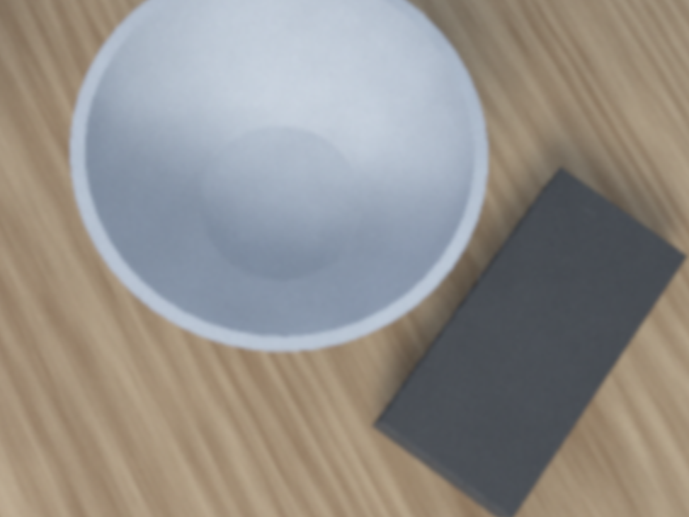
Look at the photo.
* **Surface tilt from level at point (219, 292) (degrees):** 53
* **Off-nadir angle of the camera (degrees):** 17
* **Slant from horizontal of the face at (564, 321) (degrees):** 0
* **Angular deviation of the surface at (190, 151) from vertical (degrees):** 41
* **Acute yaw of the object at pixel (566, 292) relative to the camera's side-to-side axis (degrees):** 54
